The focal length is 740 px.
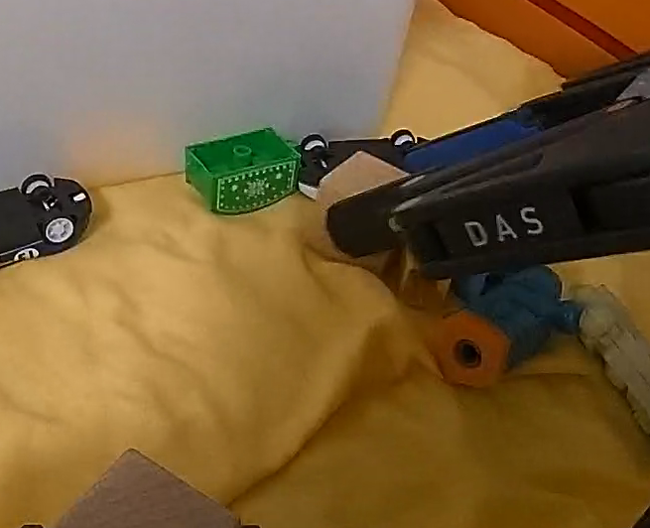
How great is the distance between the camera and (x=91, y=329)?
20.6 centimetres

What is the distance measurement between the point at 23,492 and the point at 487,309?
13.7 cm

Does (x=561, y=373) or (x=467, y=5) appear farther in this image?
(x=467, y=5)

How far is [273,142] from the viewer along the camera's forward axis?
0.269 meters

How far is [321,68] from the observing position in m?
0.271

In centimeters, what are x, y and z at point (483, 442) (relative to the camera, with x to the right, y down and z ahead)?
(4.5, 4.7, 19.8)

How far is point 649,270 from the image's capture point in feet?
0.908

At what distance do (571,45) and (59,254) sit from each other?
0.321 metres

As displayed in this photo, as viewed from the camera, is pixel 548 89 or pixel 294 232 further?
pixel 548 89

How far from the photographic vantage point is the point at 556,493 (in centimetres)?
18.9

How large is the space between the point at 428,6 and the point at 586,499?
348mm

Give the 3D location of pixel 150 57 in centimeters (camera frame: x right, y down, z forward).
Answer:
(-5.3, -6.8, 22.9)

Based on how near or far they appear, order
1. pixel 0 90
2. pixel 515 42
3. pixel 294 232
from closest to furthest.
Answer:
pixel 0 90
pixel 294 232
pixel 515 42

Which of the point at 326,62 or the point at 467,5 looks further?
the point at 467,5

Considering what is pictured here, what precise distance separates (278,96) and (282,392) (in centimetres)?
11.8

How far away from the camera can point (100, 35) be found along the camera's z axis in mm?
214

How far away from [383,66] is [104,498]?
21.1cm

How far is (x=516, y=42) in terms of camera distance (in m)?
0.442

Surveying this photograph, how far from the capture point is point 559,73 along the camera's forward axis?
41.9 centimetres

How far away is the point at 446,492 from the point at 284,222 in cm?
11.4

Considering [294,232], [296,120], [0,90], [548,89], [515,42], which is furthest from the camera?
[515,42]

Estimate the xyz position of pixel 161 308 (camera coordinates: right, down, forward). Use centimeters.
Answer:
(-4.9, 1.3, 21.8)

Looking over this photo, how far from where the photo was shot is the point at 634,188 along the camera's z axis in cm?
13.5
